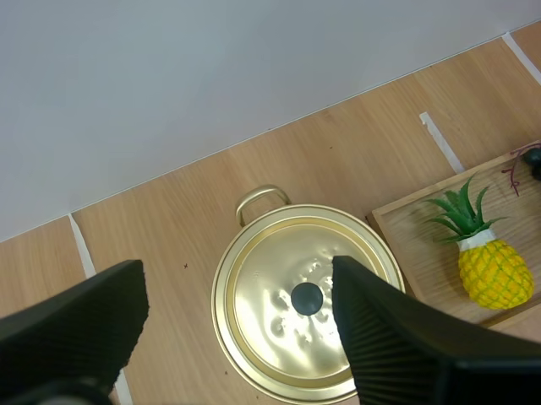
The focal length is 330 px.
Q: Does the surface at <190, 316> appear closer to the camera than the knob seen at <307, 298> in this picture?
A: no
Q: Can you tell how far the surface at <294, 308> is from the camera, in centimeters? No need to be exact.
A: approximately 28 cm
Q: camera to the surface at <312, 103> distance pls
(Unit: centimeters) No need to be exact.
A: approximately 40 cm
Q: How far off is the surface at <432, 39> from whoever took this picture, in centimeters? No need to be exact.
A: approximately 38 cm
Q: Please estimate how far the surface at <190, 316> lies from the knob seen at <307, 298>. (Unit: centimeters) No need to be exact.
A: approximately 15 cm
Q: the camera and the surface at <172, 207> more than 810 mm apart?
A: no
